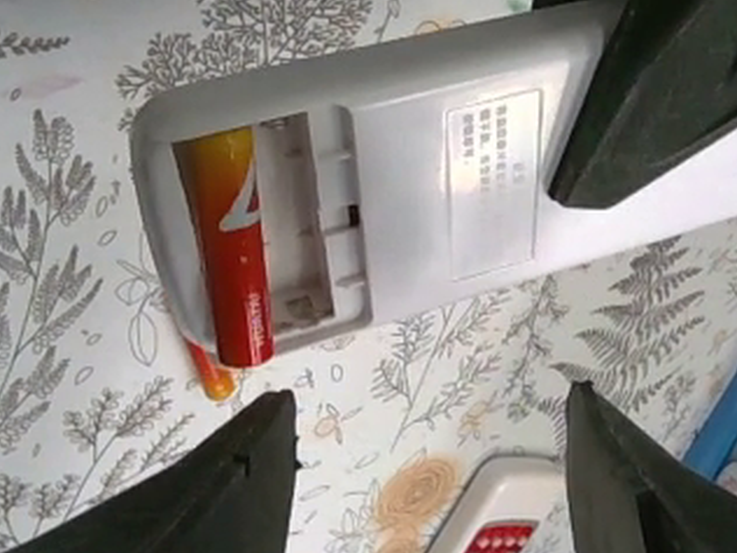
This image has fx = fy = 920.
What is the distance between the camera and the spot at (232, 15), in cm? roughly 24.7 centimetres
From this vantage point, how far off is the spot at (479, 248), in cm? roughly 17.4 centimetres
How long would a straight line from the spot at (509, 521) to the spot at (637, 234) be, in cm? roughly 27.2 centimetres
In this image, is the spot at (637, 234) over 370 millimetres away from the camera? no
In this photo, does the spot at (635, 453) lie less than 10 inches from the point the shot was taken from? yes
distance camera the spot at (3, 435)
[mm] roughly 282 millimetres
